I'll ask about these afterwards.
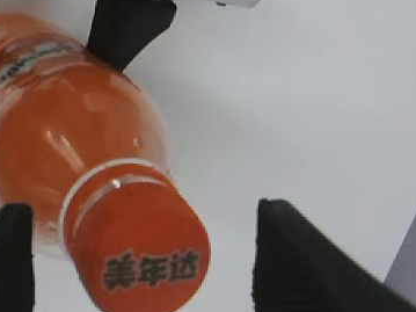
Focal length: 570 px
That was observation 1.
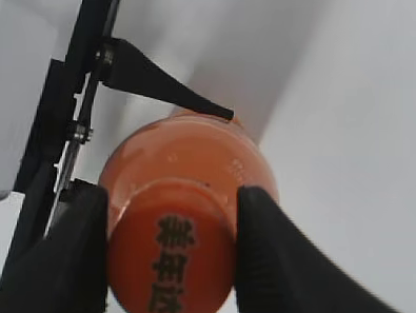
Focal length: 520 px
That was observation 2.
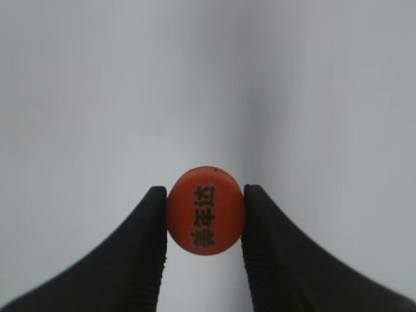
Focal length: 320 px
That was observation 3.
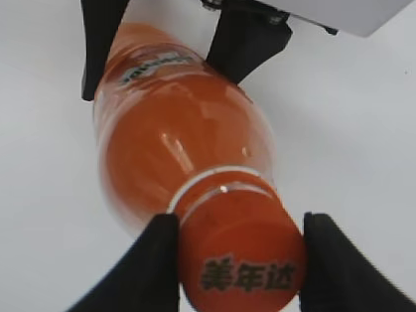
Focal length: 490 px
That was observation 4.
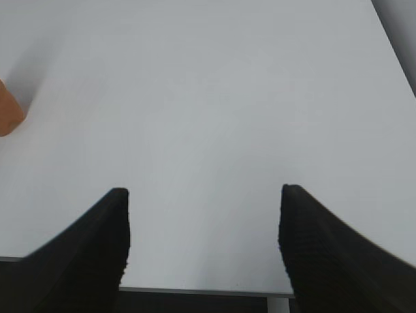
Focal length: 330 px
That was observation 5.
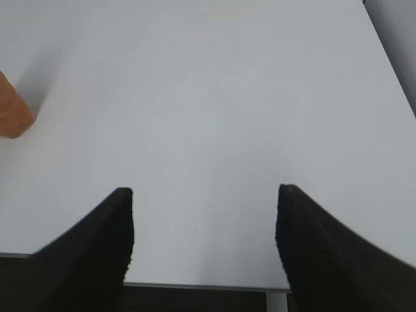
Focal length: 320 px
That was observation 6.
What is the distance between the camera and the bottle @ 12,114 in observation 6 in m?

0.428

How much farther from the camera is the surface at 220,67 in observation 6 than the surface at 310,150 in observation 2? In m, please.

0.192

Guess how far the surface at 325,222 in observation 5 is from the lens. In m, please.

0.093

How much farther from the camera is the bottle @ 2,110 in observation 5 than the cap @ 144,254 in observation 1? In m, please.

0.307

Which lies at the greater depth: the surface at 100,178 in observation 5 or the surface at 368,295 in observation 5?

surface at 100,178 in observation 5

